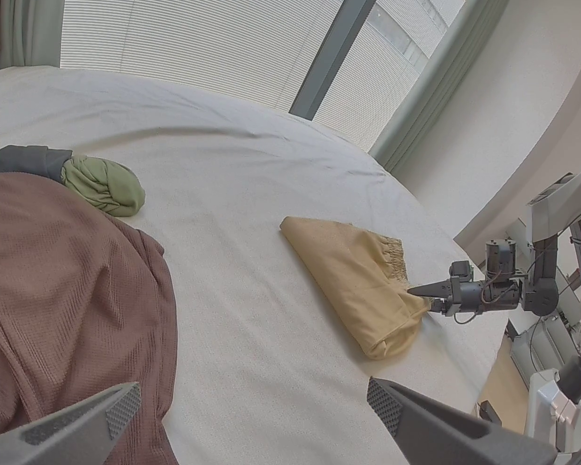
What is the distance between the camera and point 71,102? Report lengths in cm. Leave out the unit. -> 43
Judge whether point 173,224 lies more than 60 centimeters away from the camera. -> No
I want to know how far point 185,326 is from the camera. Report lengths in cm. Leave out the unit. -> 22
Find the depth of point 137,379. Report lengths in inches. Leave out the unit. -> 6
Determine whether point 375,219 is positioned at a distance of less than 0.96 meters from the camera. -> Yes
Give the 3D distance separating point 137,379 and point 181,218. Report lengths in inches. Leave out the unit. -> 9
